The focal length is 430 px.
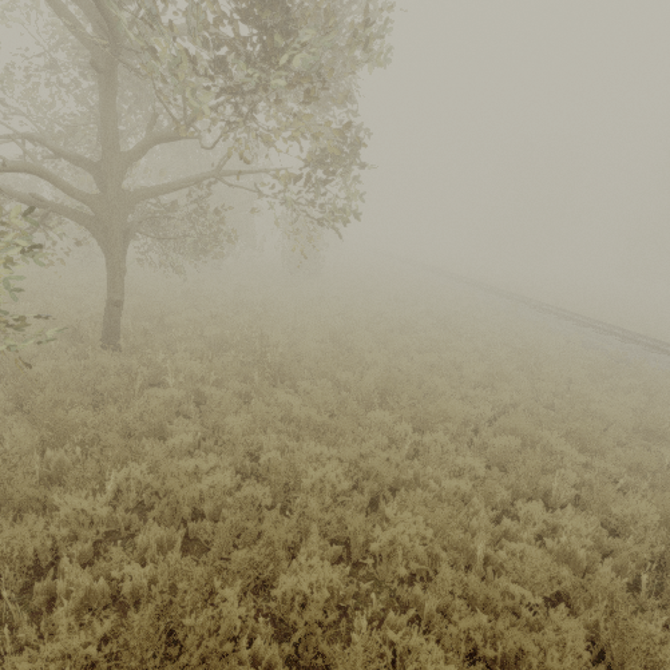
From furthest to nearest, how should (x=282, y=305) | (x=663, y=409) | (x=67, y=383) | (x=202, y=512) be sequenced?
1. (x=282, y=305)
2. (x=663, y=409)
3. (x=67, y=383)
4. (x=202, y=512)

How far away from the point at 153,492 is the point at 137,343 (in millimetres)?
4799

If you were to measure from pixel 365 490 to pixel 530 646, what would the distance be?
280cm

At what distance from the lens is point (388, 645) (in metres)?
3.97

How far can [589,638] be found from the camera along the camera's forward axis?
14.6 feet

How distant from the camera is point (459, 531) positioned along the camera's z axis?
5177 millimetres

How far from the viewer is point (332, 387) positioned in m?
9.66

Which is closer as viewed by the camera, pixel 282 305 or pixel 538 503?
pixel 538 503

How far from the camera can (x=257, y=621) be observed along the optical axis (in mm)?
4054

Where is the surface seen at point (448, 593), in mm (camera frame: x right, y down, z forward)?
(1253, 2863, 4608)

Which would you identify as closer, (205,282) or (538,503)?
(538,503)

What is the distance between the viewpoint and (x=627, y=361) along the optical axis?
1614cm

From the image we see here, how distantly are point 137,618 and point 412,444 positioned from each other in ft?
18.2

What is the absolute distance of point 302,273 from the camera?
2409cm

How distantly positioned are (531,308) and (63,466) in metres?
23.4

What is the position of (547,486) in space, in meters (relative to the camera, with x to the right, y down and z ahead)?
(3.34, 2.40, 6.73)

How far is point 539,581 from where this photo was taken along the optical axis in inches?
179

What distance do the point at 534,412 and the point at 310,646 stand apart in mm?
7955

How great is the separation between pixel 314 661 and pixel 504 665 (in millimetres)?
1816

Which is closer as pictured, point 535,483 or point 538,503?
point 538,503

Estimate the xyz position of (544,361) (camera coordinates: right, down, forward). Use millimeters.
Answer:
(6910, 926, 14348)

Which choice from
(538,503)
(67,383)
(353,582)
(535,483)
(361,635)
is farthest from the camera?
(67,383)

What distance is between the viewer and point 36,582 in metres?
3.81
